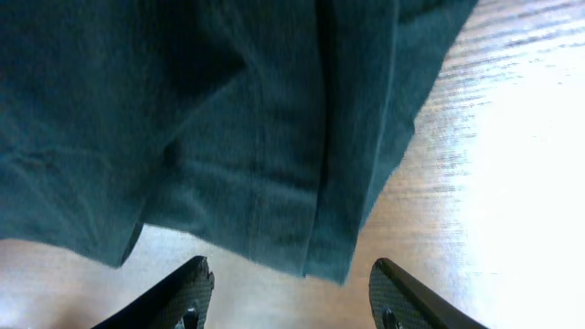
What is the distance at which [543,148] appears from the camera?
86mm

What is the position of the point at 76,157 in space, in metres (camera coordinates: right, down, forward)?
(-0.079, -0.002, 0.108)

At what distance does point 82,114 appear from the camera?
95mm

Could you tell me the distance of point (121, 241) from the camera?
12.3 cm

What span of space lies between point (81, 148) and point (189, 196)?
0.041 metres

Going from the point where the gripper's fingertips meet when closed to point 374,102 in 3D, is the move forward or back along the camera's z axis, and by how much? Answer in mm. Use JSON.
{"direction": "back", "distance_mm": 17}

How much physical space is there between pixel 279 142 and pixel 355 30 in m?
0.039

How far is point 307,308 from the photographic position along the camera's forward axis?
184 mm

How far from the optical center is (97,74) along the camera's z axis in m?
0.082

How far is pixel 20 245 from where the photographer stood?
22.0 centimetres

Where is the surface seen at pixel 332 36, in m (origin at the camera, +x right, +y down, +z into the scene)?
(0.010, -0.031, 0.071)

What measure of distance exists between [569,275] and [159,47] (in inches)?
6.62

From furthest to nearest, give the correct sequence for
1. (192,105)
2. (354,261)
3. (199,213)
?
(354,261) > (199,213) > (192,105)

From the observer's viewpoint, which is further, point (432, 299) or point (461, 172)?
point (461, 172)

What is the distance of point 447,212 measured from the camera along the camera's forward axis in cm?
11.0

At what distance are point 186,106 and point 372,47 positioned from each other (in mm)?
53

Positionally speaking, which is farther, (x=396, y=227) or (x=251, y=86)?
(x=396, y=227)

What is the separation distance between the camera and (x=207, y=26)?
0.075 meters

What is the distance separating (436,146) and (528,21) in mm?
39

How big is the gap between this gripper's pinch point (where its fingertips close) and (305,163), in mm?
35

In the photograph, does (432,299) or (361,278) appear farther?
(361,278)

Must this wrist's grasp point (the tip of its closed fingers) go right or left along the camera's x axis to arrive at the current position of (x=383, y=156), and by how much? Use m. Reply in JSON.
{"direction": "right", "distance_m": 0.030}

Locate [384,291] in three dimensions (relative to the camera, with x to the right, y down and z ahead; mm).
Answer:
(27, 36, 83)

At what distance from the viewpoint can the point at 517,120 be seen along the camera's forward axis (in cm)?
8.3

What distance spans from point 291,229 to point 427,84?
6.5cm

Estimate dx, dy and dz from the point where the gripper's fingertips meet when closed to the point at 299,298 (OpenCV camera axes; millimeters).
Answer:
(6, 46, 83)

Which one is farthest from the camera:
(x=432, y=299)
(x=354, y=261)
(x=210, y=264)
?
(x=210, y=264)
